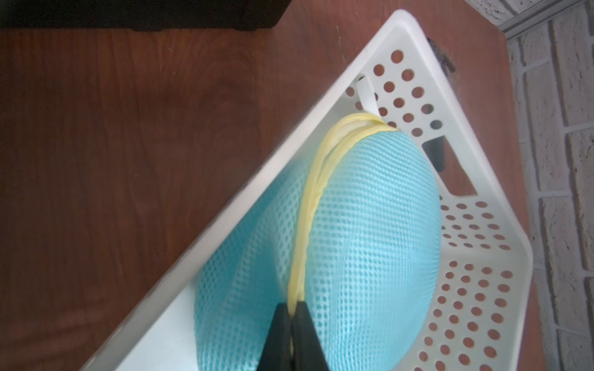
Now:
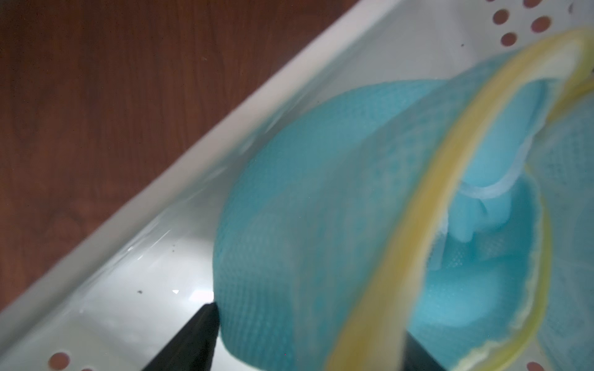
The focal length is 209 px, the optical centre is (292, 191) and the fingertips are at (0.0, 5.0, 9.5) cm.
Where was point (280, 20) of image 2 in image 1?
[208, 134]
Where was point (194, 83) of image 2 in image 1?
[126, 198]
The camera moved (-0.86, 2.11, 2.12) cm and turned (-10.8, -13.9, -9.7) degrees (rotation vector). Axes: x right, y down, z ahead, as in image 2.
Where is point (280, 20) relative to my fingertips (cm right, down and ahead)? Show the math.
Match in image 1: (208, 134)
Lens distortion: small, but non-square pixels can throw off triangulation
Depth ≈ 12.7 cm
Right of the camera ≈ -0.7 cm
Down from the camera ≈ -9.7 cm
Offset = (right, down, depth) - fingertips = (-0.7, -9.7, 12.7) - (0.0, 5.0, 9.5) = (-0.7, -14.7, 3.2) cm
Would closing now pinch that exact spot? no
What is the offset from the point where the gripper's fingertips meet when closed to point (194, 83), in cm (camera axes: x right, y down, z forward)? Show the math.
Match in image 1: (126, 198)
Lens distortion: small, but non-square pixels can throw off triangulation
Depth ≈ 12.1 cm
Right of the camera ≈ -5.7 cm
Down from the camera ≈ -5.9 cm
Offset = (right, down, depth) - fingertips = (-5.7, -5.9, 12.1) - (0.0, 5.0, 9.5) = (-5.7, -10.9, 2.6) cm
Would closing now pinch that exact spot? no
